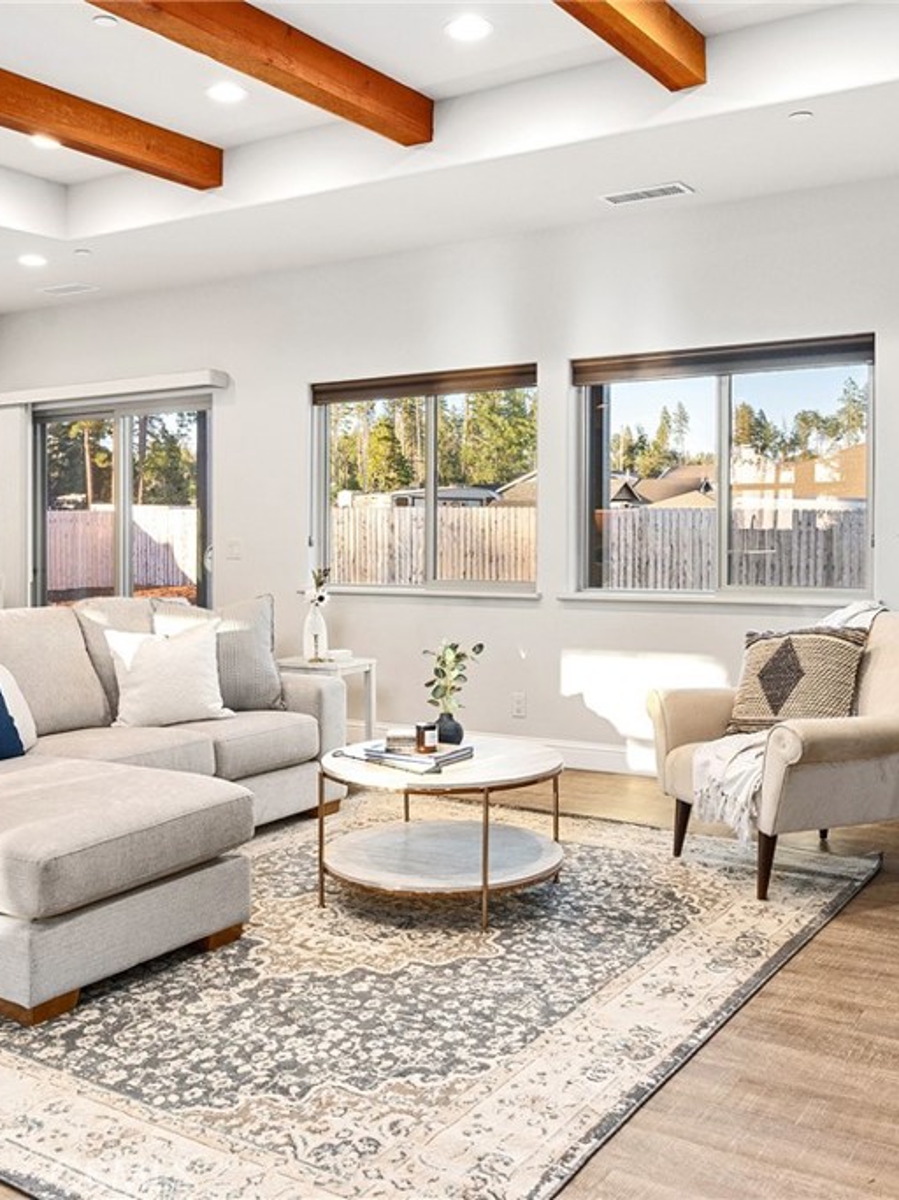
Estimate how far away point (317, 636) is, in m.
5.896
